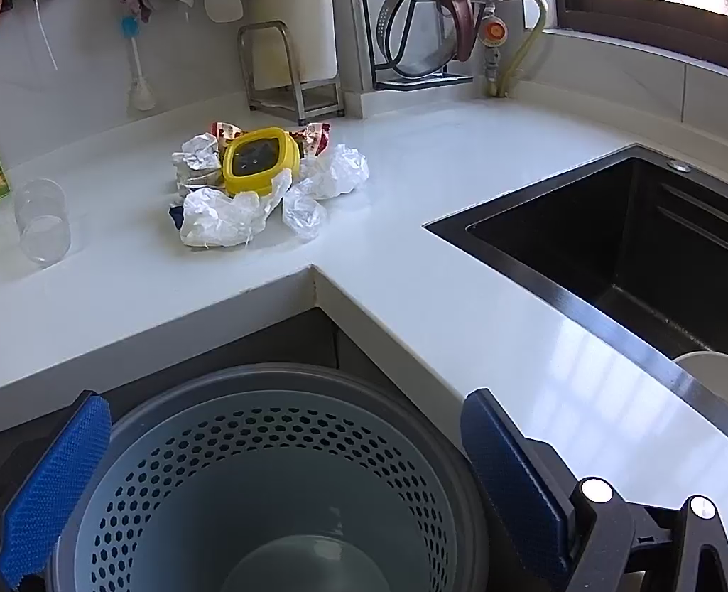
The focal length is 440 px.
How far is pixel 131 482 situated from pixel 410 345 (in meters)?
0.231

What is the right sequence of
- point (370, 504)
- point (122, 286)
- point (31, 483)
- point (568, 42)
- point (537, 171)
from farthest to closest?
point (568, 42), point (537, 171), point (370, 504), point (122, 286), point (31, 483)

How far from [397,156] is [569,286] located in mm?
256

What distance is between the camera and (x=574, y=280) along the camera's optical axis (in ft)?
1.603

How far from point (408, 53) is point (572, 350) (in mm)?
555

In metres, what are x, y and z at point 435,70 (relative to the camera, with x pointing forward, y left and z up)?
(0.647, -0.131, 0.365)

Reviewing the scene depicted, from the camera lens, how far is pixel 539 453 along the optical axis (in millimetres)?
88

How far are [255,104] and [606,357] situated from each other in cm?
74.6

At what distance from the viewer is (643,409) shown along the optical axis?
0.604 ft

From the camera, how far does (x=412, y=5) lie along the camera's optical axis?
1.600ft

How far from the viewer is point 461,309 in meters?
0.258

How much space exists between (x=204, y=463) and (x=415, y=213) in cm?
27.5

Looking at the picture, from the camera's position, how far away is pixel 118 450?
10.27 inches

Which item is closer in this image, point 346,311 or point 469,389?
point 469,389

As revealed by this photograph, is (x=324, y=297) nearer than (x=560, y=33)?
Yes

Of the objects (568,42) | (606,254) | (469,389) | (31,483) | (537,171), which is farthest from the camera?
(568,42)

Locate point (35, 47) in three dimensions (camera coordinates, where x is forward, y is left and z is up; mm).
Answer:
(495, 536, 429)

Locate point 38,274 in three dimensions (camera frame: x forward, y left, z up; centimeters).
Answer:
(32.0, 29.5, 1.8)

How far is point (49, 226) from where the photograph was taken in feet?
1.074

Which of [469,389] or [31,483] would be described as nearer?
[31,483]

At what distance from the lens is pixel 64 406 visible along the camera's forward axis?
0.791 ft

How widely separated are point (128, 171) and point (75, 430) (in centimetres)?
56.5

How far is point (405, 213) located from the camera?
0.361 metres
